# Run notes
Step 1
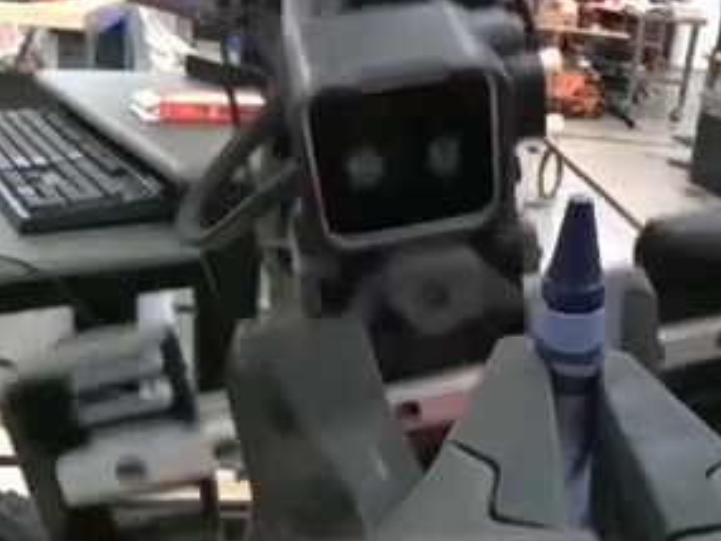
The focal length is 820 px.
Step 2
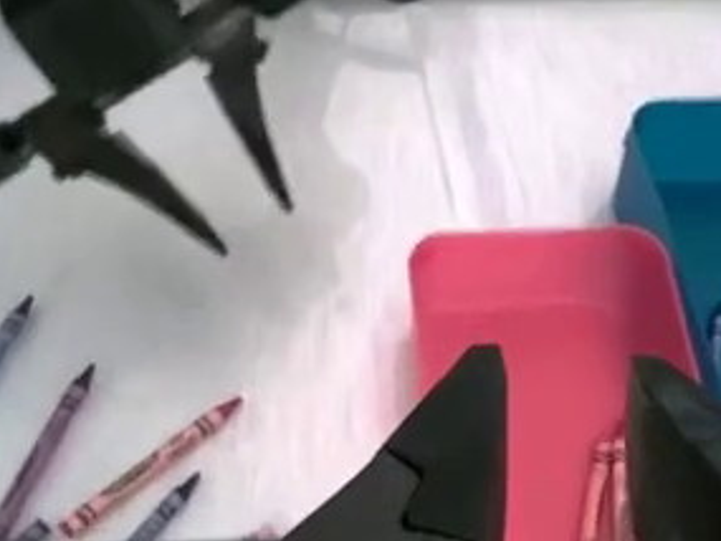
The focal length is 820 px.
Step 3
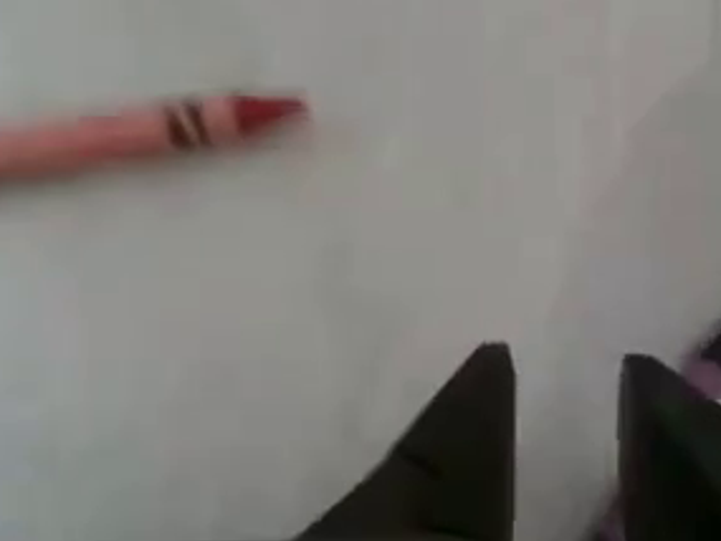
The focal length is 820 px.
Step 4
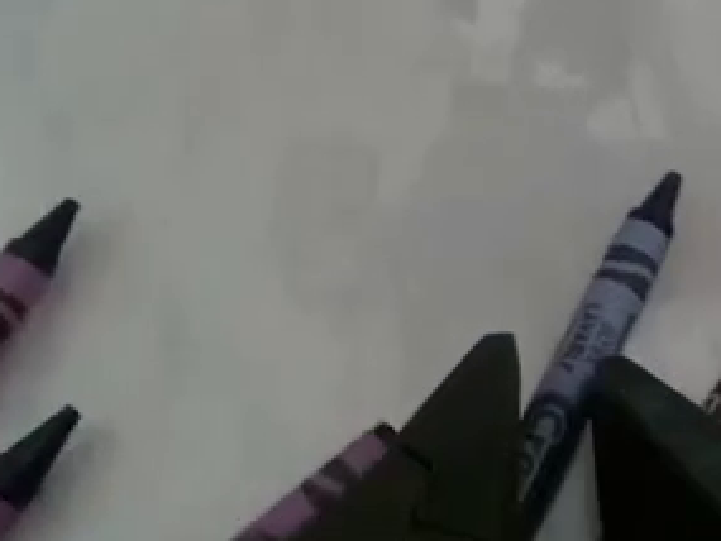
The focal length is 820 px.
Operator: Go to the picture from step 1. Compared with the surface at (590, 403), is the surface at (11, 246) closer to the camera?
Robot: No.
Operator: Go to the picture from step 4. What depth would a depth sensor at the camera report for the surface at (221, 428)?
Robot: Roughly 5.0 in.
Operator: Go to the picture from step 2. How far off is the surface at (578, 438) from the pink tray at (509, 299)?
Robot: Roughly 3.2 in.
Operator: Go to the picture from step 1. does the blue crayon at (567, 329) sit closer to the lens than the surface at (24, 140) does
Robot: Yes.
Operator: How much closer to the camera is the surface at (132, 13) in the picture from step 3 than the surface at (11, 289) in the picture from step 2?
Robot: 10.7 in.
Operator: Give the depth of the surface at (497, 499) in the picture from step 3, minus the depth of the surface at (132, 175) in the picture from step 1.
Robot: -36.1 in.
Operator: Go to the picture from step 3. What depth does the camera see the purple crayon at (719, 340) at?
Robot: Roughly 5.3 in.
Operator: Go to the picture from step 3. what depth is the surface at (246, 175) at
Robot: Roughly 6.1 in.
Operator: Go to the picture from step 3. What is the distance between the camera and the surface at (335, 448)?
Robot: Roughly 5.3 in.
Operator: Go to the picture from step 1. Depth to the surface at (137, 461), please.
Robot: Roughly 8.4 in.
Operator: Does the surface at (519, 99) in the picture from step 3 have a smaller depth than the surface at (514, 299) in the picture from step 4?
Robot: No.
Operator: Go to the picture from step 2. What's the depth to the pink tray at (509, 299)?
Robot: Roughly 17.0 in.
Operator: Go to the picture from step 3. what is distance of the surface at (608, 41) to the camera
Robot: Roughly 6.1 in.
